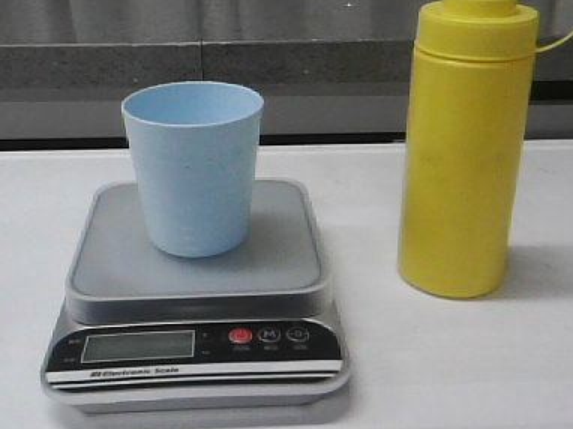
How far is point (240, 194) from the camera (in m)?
0.395
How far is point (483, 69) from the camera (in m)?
0.379
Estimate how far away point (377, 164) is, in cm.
63.0
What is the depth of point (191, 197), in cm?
38.3
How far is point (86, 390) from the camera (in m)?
0.331
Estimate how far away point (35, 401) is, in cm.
35.9
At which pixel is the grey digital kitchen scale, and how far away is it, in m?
(144, 327), 0.377 m
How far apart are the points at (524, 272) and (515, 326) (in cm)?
6.2
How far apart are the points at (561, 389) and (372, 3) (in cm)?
98.2
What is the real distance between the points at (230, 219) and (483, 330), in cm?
15.3
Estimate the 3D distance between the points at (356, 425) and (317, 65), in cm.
36.7
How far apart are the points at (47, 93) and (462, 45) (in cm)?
39.7
